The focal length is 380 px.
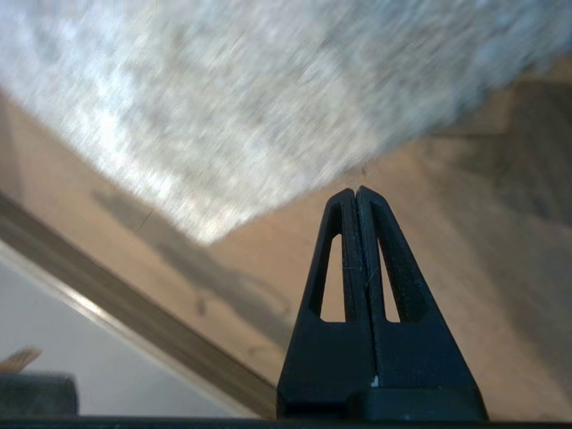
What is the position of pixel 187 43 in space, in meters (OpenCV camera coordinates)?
(-0.036, -0.063, 0.147)

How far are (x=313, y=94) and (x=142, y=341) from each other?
0.626 metres

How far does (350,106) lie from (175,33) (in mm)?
71

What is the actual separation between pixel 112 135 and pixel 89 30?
7.2cm

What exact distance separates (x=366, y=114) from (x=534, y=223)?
2.96 inches

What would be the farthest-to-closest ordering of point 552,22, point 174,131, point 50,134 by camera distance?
point 50,134, point 174,131, point 552,22

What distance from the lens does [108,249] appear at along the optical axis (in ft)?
1.806

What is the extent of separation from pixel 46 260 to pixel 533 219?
2.185 ft

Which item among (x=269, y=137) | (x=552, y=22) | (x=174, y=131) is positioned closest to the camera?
(x=552, y=22)

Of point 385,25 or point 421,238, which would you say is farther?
point 421,238

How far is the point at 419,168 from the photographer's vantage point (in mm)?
146

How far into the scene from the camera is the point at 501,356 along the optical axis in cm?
22.4

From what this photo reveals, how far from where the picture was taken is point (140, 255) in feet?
1.624

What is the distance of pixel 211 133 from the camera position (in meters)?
0.184

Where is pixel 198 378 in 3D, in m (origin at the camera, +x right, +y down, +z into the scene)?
(-0.149, 0.282, 0.677)

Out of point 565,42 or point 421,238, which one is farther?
point 421,238

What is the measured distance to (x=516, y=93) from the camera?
103 millimetres

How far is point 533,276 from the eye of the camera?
6.15 inches

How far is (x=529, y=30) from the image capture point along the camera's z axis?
86 millimetres

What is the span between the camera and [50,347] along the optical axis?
23.79 inches

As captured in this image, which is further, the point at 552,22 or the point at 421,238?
the point at 421,238

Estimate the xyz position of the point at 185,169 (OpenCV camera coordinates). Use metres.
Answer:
(-0.056, -0.025, 0.224)

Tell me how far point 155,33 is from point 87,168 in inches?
9.39
